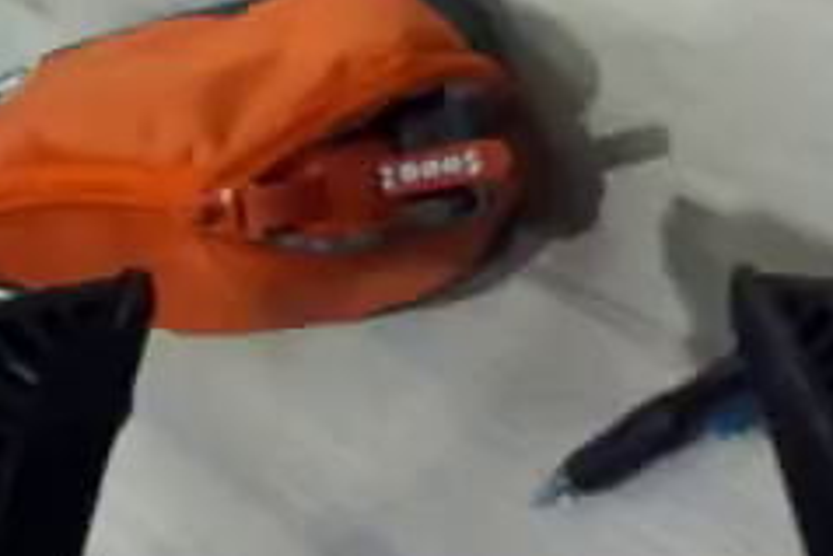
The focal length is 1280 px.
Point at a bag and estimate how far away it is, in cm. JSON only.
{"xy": [257, 148], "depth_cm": 26.4}
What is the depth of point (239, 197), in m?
0.263
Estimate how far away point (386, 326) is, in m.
0.354
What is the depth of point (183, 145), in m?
0.274
